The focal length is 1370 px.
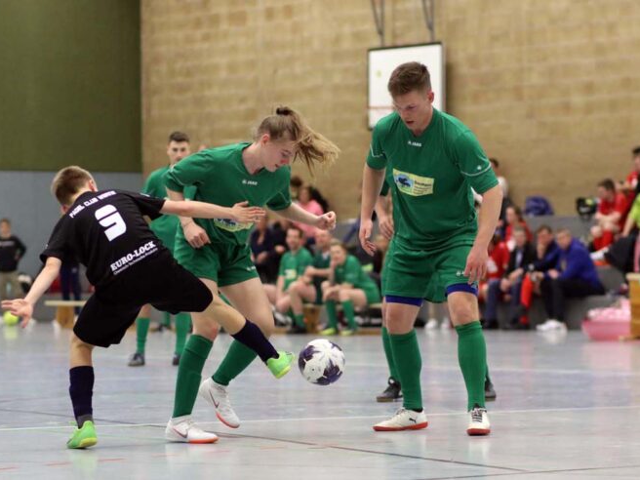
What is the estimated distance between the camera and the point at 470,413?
691cm

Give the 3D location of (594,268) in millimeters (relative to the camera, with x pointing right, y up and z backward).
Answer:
(3948, -414, -19772)

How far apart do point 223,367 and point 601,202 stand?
14.3 meters

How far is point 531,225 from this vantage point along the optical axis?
21.8 metres

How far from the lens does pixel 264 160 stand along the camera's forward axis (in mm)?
7119

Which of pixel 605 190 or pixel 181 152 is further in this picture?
pixel 605 190

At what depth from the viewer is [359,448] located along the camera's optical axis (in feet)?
21.0

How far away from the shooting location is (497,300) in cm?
2051

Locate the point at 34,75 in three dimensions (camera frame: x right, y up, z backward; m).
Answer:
(-6.03, 3.47, -28.96)

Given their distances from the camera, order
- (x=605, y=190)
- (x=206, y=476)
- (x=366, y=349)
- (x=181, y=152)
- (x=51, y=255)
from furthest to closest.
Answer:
(x=605, y=190)
(x=366, y=349)
(x=181, y=152)
(x=51, y=255)
(x=206, y=476)

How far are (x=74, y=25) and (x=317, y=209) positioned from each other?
29.5ft

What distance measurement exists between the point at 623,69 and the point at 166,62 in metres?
11.1

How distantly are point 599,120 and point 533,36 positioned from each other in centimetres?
192

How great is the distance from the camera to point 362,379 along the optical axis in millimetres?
10988

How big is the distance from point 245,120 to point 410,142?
20823mm

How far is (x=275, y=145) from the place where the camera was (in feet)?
23.1

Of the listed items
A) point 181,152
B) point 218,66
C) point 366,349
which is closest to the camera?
point 181,152

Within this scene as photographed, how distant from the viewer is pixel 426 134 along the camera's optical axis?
7205mm

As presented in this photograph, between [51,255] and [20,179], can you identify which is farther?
[20,179]

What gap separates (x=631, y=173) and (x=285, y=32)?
8556 mm

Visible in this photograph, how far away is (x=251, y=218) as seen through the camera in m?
6.72

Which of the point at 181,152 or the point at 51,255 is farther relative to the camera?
the point at 181,152

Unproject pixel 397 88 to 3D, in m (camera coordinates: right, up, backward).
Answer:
(0.39, 0.77, -6.97)
